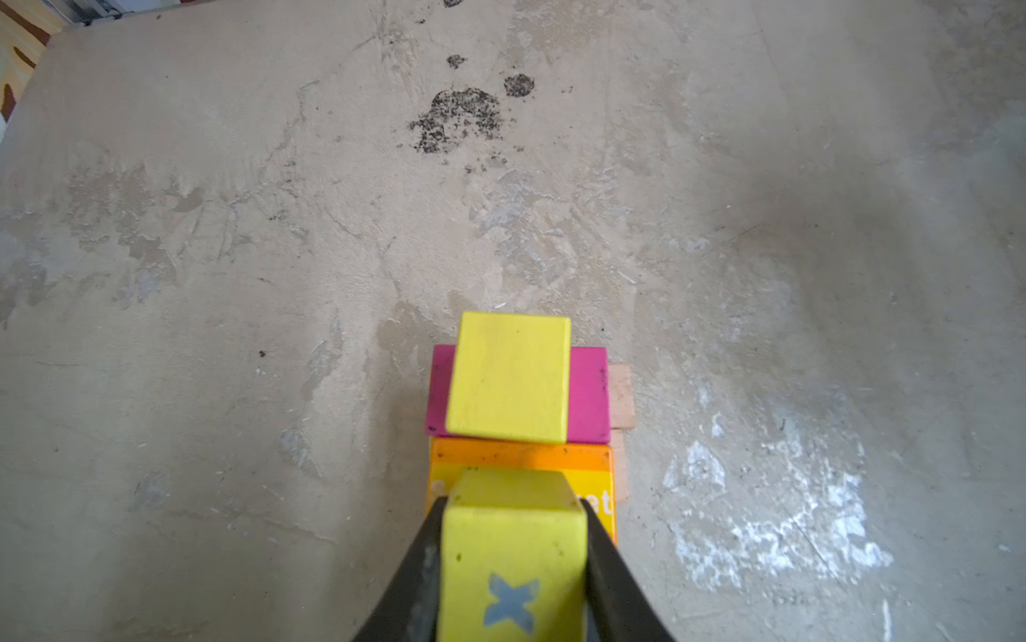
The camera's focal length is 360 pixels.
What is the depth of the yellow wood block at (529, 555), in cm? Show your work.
True span ≈ 2.9 cm
Endpoints: (441, 554), (586, 557)
Span in the image = √((586 - 441)² + (557 - 554)²) = 145 px
Depth = focal length × true span / span in the image = 360 × 2.9 / 145 = 7.2 cm
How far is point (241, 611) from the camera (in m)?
0.15
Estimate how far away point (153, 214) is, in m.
0.22
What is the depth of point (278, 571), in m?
0.15
